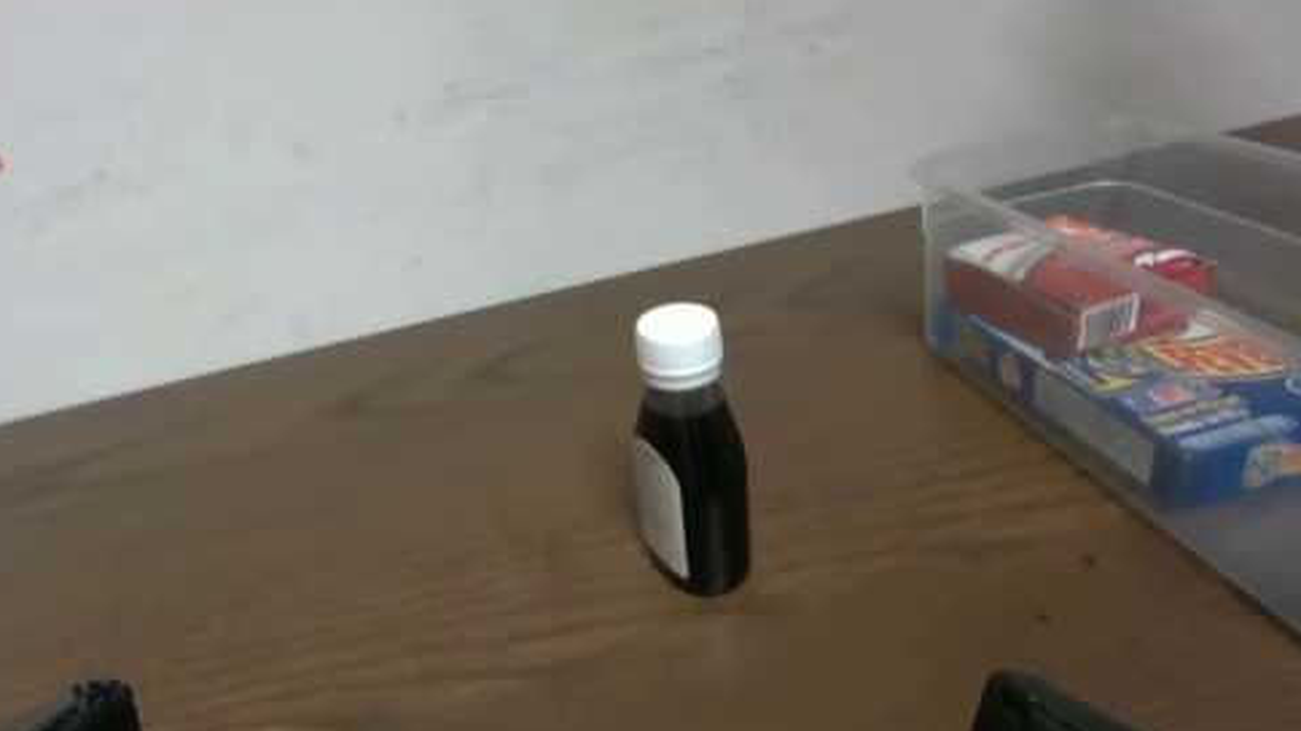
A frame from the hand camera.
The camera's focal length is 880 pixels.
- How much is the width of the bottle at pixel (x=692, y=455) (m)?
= 0.040
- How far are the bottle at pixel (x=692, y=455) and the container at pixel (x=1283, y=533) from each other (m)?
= 0.191
